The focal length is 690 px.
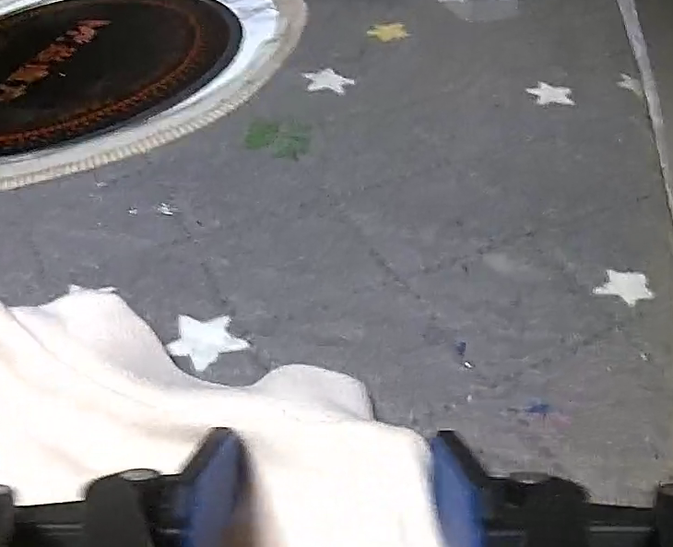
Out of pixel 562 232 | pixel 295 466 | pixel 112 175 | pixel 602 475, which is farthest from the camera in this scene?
pixel 112 175

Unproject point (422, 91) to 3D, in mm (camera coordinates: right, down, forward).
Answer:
(42, -89, 326)

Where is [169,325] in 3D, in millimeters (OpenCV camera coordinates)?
(-53, 16, 215)

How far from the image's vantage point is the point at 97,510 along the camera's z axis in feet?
0.274

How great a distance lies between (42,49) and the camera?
38.9cm

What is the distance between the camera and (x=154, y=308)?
0.219m

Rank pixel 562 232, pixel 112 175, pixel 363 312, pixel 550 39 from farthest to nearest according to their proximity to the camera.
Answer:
1. pixel 550 39
2. pixel 112 175
3. pixel 562 232
4. pixel 363 312

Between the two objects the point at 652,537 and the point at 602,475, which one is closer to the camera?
the point at 652,537

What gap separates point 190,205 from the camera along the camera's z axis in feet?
0.851

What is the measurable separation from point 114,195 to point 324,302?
0.105 metres

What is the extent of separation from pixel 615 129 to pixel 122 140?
0.232 m

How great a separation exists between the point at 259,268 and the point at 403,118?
11.6 cm

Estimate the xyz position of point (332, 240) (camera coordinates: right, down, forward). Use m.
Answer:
(-0.001, -0.012, 0.244)

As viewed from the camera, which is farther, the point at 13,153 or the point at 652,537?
the point at 13,153

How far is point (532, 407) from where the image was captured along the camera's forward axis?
191 millimetres

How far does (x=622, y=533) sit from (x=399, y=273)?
154 mm

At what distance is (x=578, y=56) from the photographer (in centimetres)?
36.4

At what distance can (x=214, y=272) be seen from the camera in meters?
0.232

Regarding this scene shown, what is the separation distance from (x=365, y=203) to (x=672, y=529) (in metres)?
0.197

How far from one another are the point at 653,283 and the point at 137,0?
384 millimetres

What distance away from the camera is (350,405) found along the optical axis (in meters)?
0.172

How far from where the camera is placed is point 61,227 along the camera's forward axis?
25.2 cm

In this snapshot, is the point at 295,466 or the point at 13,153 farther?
the point at 13,153
